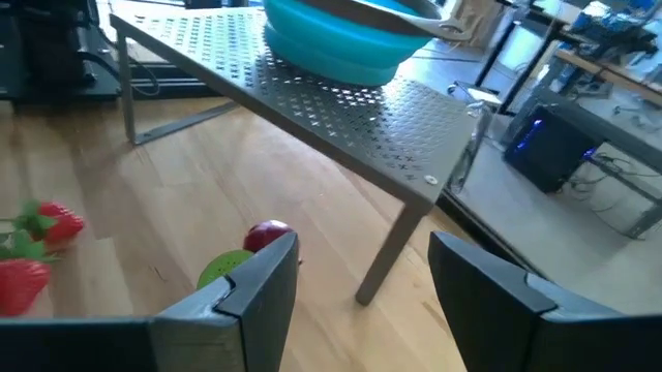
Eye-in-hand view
how far left-right is the red strawberry at x=24, y=273 relative to the hand
Reply in plain English.
Answer:
It's 0.215 meters to the left.
How far in front of the tool tip does the red strawberry at x=24, y=273 sit along the approach axis, ignoring sideways offset? Reply in plain English.
Answer:
The red strawberry at x=24, y=273 is 0.086 meters ahead.
Looking at the wrist camera feed, what's the up/down separation between the red strawberry at x=24, y=273 and the gripper's pointing line? Reply in plain English.
Answer:
Nudge it 0.074 meters down.
